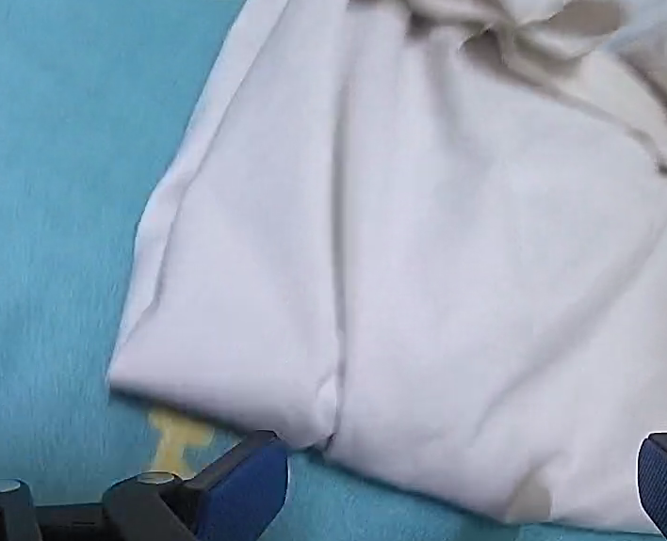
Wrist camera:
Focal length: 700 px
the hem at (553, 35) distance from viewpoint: 0.248 metres
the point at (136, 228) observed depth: 0.199 metres
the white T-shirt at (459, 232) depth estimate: 0.234 metres
